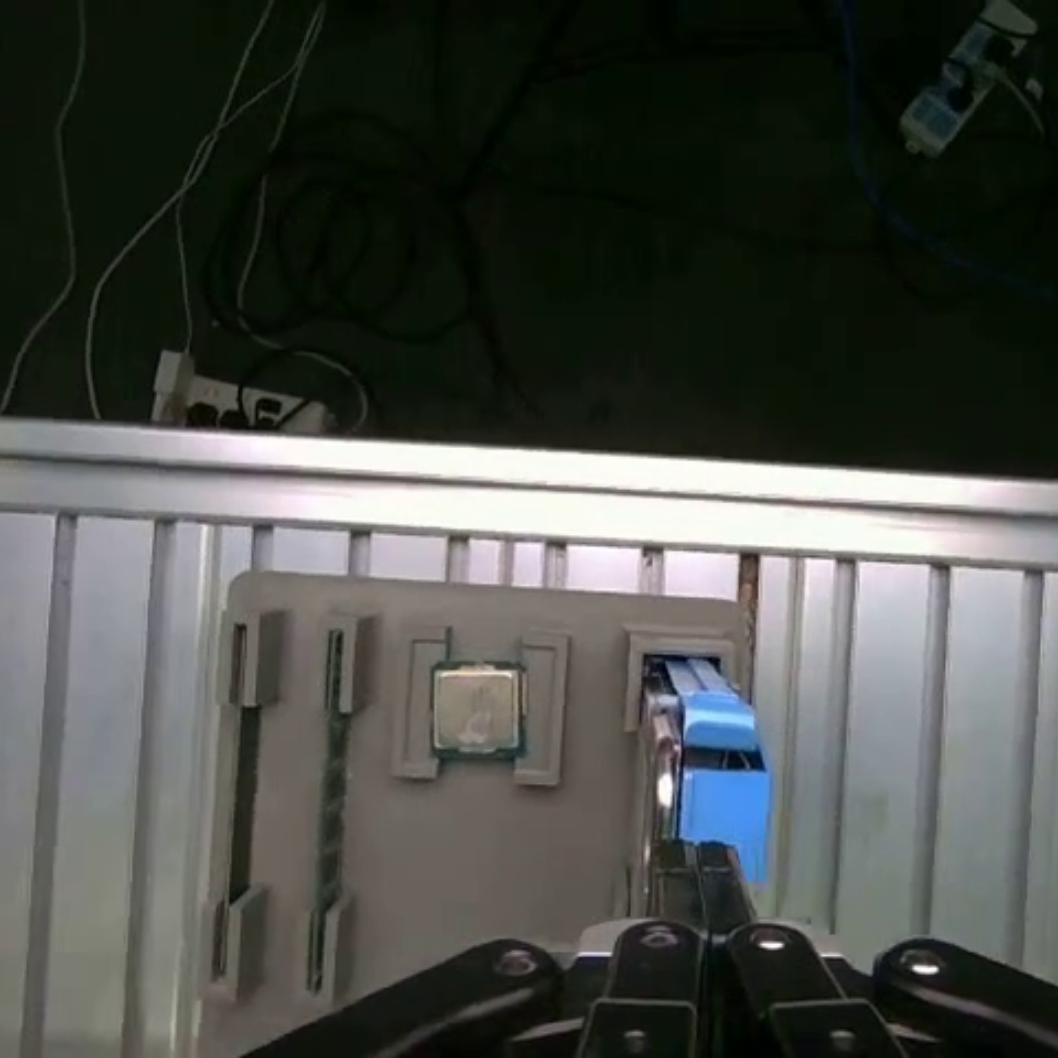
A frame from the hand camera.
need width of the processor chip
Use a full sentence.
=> A grasp on the processor chip requires a jaw opening of about 1.4 inches.
